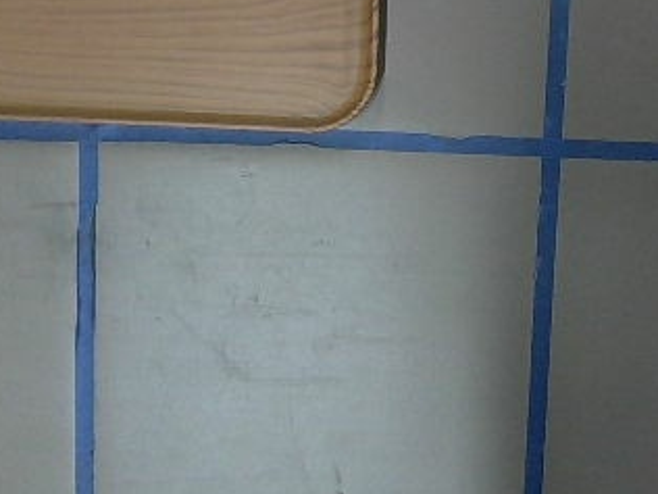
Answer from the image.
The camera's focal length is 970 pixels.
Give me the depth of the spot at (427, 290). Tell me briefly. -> Depth: 20.0 inches.
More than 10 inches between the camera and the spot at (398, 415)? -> yes
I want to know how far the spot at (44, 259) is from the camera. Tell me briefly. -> That's 20.7 inches.
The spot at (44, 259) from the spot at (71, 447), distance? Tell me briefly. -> roughly 4.0 inches
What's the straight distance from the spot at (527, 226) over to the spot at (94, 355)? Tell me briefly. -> I'd say 9.4 inches.
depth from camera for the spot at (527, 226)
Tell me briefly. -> About 19.7 inches.
